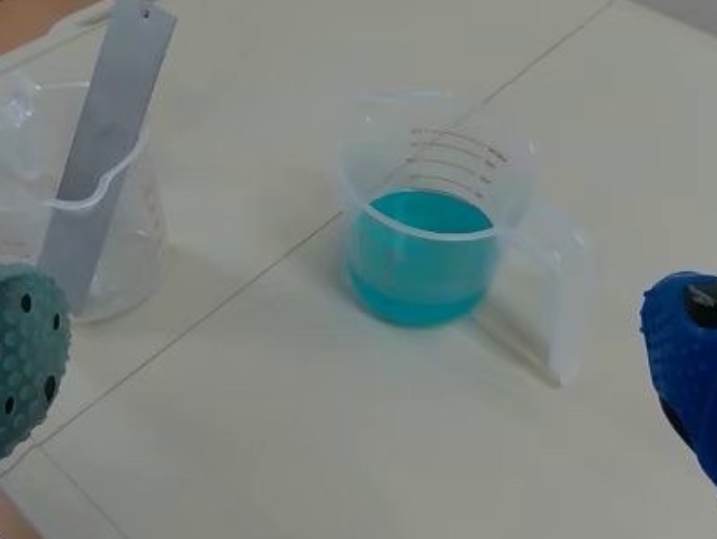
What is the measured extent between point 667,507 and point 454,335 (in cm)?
12.7

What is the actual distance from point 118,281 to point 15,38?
68.6 centimetres

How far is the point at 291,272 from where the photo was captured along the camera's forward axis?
1.261 ft

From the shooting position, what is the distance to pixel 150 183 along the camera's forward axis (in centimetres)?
33.8

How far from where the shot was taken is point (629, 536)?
29.2cm

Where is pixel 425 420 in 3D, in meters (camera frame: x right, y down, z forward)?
(0.031, 0.070, 0.328)

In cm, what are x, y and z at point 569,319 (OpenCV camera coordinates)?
(9.7, 2.3, 31.9)

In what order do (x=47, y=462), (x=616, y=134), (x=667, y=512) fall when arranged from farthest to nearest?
(x=616, y=134) → (x=47, y=462) → (x=667, y=512)

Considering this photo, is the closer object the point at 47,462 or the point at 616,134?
the point at 47,462

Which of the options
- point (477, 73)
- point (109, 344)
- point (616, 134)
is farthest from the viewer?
point (477, 73)

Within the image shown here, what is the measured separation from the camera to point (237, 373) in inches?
13.60

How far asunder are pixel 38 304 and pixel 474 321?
0.907 feet

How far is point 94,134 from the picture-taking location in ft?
1.11

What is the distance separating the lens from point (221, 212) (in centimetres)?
41.2

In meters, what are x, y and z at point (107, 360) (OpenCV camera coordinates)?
(-0.120, 0.044, 0.350)

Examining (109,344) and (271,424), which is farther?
(109,344)

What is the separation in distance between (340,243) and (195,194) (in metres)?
0.09

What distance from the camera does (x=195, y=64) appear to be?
0.50 m

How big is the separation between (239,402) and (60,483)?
0.267 ft

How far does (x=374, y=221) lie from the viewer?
11.89 inches

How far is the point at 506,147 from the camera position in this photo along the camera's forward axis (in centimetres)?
33.8

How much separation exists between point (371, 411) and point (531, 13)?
36.0 cm
